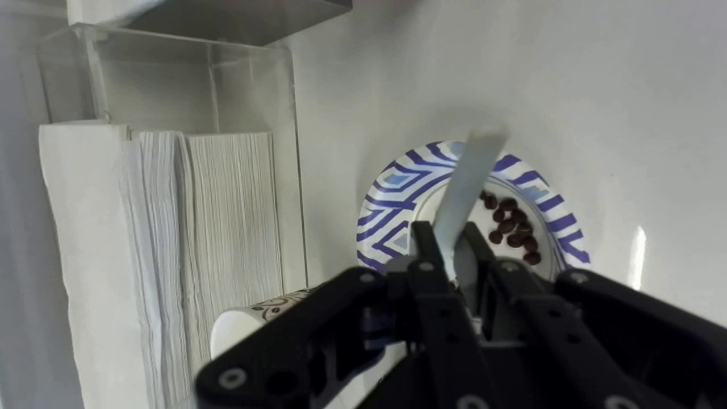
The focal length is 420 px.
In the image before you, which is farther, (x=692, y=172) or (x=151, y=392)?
(x=151, y=392)

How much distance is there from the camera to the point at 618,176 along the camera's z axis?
22.8 centimetres

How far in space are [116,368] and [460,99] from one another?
31.5 centimetres

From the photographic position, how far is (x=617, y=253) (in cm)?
23.5

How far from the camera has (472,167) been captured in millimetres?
148

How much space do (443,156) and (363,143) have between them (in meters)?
0.10

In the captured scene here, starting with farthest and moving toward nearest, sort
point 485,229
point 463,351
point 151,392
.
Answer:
point 151,392 → point 485,229 → point 463,351

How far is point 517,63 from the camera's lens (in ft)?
0.81

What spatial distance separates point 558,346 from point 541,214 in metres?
0.16

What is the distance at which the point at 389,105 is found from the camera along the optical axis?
306mm

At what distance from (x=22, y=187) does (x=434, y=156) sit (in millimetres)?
313

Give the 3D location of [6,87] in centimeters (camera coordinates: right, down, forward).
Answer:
(-26.1, -8.6, 30.2)

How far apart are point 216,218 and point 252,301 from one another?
8.8 centimetres

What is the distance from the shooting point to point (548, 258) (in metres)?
0.26

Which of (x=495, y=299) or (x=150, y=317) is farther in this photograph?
(x=150, y=317)

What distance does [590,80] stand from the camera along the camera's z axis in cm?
22.7

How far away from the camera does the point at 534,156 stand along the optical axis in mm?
252

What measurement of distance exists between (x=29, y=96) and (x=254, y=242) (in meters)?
0.20

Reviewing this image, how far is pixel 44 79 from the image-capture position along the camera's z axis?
0.32 m

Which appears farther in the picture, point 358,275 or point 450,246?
point 450,246

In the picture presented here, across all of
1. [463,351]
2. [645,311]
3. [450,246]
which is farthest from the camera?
[450,246]

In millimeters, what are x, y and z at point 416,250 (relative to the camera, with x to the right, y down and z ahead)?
(18, 16, 148)

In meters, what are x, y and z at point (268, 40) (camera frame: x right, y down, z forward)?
(-0.083, -0.140, 0.352)
